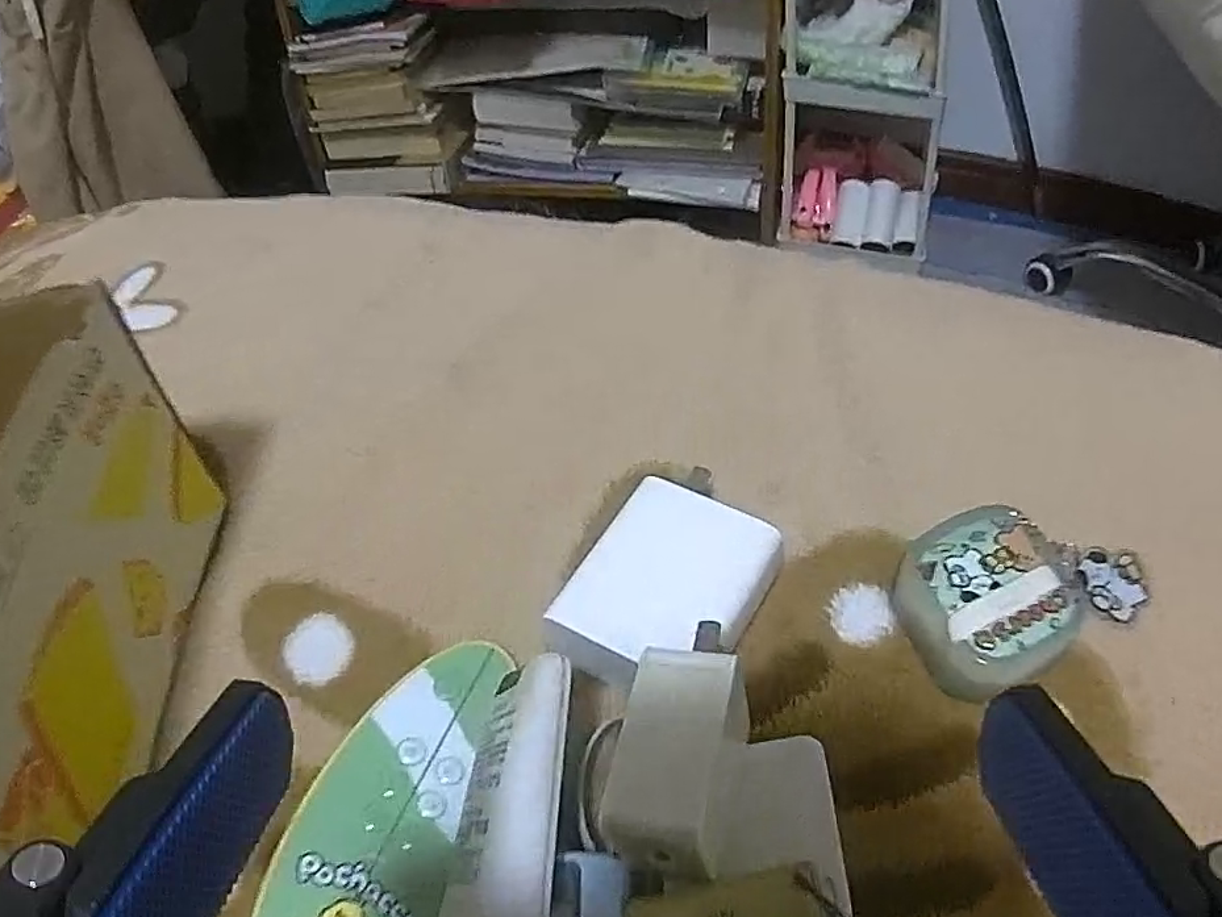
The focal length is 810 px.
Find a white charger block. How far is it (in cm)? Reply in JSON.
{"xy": [666, 583], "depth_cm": 23.7}
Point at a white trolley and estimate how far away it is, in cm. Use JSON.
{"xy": [863, 57], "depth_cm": 82.9}
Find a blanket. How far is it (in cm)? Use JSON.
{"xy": [1166, 425], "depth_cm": 30.0}
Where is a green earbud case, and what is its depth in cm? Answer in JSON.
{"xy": [995, 609], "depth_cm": 21.9}
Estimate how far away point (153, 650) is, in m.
0.230
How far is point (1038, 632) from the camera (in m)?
0.213
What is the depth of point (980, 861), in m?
0.190
